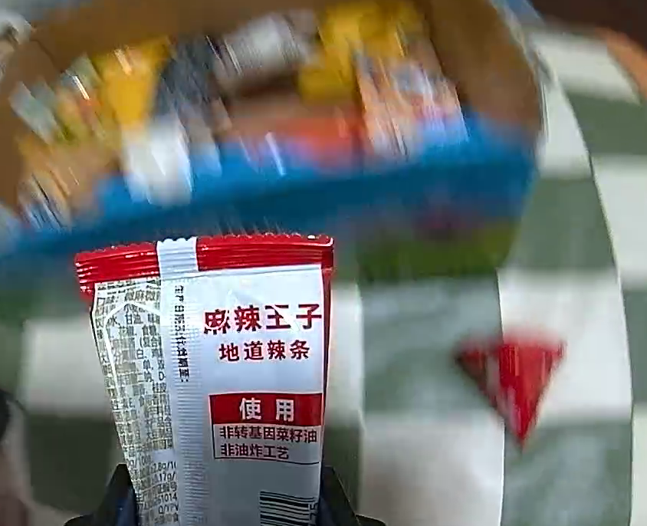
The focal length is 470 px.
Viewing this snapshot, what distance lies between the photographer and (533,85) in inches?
7.16

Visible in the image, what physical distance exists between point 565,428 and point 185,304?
23.2 cm

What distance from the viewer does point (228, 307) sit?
9.3 cm

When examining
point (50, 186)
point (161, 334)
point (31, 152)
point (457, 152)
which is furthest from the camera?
point (31, 152)

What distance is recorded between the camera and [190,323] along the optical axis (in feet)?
0.304

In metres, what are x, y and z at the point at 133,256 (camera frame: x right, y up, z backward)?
(-0.038, 0.002, -0.090)

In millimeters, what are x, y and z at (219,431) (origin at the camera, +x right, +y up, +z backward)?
(-22, -36, -94)

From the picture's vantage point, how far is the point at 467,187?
193 millimetres

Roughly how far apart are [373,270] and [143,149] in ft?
0.545

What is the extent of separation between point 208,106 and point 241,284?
0.948ft

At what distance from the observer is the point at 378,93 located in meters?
0.294

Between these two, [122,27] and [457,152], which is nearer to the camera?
[457,152]

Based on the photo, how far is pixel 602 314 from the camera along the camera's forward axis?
24.8cm

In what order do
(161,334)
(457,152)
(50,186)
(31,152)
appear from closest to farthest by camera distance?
1. (161,334)
2. (457,152)
3. (50,186)
4. (31,152)

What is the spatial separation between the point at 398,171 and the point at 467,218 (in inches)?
1.93

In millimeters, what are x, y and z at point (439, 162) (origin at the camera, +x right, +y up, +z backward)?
(46, 40, -179)

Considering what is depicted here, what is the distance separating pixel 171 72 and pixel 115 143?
0.088 meters

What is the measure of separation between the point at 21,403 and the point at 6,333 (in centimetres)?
6.3

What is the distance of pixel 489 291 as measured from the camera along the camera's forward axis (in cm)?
26.6

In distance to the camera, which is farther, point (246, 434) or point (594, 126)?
point (594, 126)

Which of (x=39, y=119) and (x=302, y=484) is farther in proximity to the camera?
(x=39, y=119)

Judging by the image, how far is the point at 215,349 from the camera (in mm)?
93

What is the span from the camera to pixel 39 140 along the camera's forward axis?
14.06 inches
